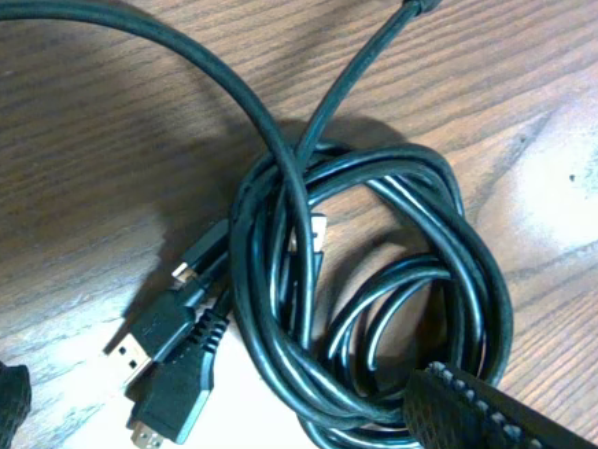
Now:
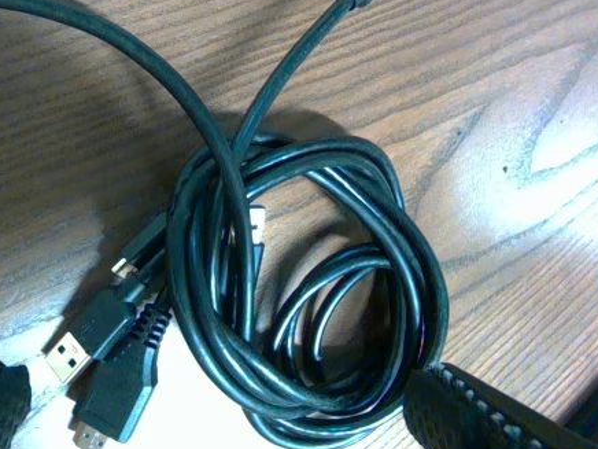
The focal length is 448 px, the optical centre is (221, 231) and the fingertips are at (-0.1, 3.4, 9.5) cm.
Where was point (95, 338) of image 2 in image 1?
[155, 341]
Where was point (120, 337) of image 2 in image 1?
[179, 340]
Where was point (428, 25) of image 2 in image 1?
[492, 28]
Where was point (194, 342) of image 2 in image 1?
[254, 348]
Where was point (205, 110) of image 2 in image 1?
[268, 116]
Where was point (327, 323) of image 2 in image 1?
[381, 333]
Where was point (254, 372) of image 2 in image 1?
[312, 380]
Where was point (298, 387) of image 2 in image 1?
[354, 398]
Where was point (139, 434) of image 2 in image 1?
[195, 436]
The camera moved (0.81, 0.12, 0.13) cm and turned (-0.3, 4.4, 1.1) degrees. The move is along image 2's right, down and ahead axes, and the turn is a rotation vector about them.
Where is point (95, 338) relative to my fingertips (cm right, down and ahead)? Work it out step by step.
Match in image 1: (155, 341)
Lens distortion: small
Without the rotation = (155, 341) rotated by (0.3, -4.4, -1.1) degrees = (122, 342)
Shift in x = 122 - 95 = 27 px
Pixels from centre = 122 - 221 = -99 px
Depth = (focal length · move right - pixels from centre · move ahead) / shift = (448 · 0.81 - (-99) · 0.13) / 27 = (362.88 - (-12.87)) / 27 = 375.75 / 27 = 13.9 cm
Right of the camera = (x - centre x) · depth / focal length = (95 - 221) · 13.9 / 448 = -3.9 cm
Down from the camera = (y - centre y) · depth / focal length = (338 - 231) · 13.9 / 448 = 3.3 cm
From the fingertips = (right, down, depth) - fingertips = (-3.9, 3.3, 13.9) - (-0.1, 3.4, 9.5) = (-3.8, -0.1, 4.4) cm
If I closed now, would that point be between the fingertips? no
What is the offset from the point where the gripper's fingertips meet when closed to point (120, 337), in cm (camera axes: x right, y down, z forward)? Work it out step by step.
Match in image 1: (179, 340)
Lens distortion: small
Without the rotation = (179, 340) rotated by (0.3, -4.4, -1.1) degrees = (146, 340)
Shift in x = 146 - 120 = 26 px
Pixels from centre = 146 - 221 = -75 px
Depth = (focal length · move right - pixels from centre · move ahead) / shift = (448 · 0.81 - (-75) · 0.13) / 26 = (362.88 - (-9.75)) / 26 = 372.63 / 26 = 14.3 cm
Right of the camera = (x - centre x) · depth / focal length = (120 - 221) · 14.3 / 448 = -3.2 cm
Down from the camera = (y - centre y) · depth / focal length = (337 - 231) · 14.3 / 448 = 3.4 cm
From the fingertips = (right, down, depth) - fingertips = (-3.2, 3.4, 14.3) - (-0.1, 3.4, 9.5) = (-3.1, 0.0, 4.8) cm
If I closed now, would that point be between the fingertips? no
